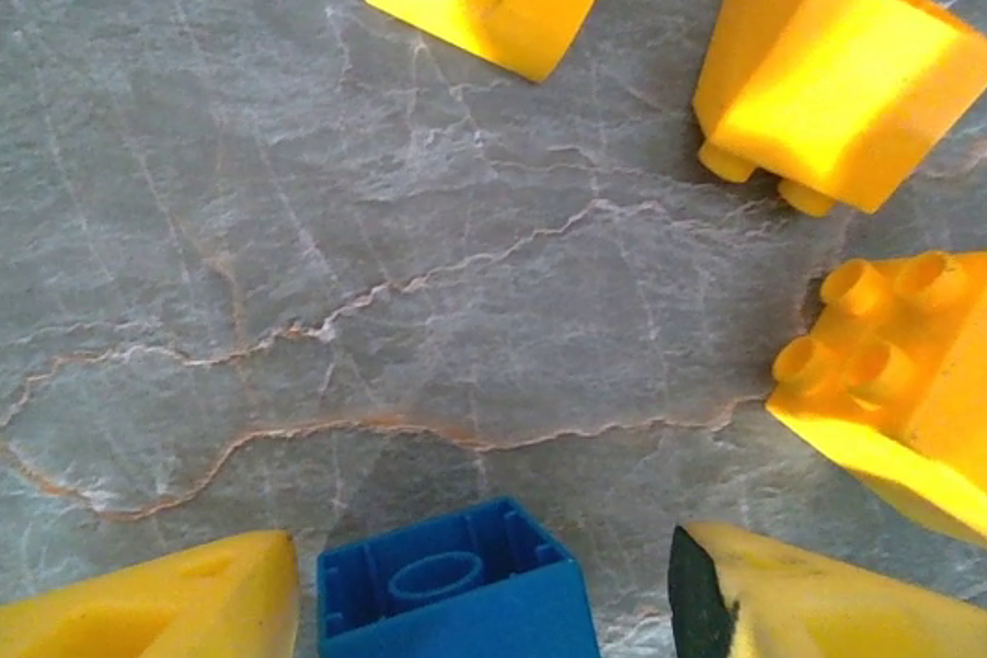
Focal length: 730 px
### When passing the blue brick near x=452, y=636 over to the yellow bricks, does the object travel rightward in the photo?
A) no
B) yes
B)

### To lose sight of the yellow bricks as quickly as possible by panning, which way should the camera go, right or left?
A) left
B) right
A)

